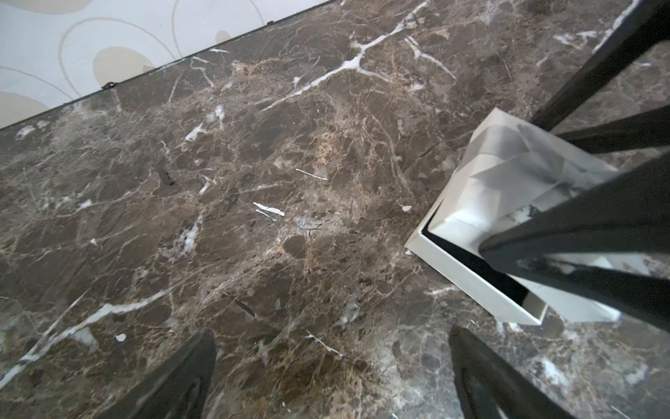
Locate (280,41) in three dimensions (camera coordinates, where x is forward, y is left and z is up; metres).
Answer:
(0.250, 0.055, 0.165)

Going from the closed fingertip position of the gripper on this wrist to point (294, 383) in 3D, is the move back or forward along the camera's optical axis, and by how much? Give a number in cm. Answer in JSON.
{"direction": "forward", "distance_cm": 4.3}

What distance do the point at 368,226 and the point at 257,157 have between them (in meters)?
0.11

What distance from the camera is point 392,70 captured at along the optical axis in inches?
9.03

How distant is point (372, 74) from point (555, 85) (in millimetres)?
167

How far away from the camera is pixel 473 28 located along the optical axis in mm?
248

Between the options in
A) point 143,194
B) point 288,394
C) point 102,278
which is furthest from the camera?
point 143,194

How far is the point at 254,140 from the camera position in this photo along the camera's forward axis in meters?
0.20

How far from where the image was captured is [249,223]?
175 millimetres

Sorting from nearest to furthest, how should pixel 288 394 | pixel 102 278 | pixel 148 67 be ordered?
pixel 288 394 < pixel 102 278 < pixel 148 67

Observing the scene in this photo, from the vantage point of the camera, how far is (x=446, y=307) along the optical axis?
15.0 centimetres

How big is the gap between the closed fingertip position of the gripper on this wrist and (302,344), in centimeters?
6.1

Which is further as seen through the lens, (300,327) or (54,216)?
(54,216)

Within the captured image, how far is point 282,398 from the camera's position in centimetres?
13.6

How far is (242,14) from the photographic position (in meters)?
0.27

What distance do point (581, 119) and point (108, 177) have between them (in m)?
0.40

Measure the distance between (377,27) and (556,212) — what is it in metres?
0.26

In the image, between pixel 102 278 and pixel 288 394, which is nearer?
pixel 288 394

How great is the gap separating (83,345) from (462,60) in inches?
14.50

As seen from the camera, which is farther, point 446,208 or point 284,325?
point 284,325

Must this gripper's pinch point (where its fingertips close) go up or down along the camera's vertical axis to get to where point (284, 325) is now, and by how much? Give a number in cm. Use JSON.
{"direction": "down", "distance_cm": 2.0}

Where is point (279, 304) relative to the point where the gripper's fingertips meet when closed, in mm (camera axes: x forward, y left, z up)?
(59, 35, -9)

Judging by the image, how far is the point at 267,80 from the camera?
0.23 metres

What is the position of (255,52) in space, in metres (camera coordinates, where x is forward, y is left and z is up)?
(0.245, 0.079, 0.151)

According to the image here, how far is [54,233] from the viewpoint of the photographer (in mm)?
177

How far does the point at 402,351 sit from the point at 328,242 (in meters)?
0.08

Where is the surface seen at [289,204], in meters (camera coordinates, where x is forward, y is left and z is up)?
(0.181, 0.033, 0.002)
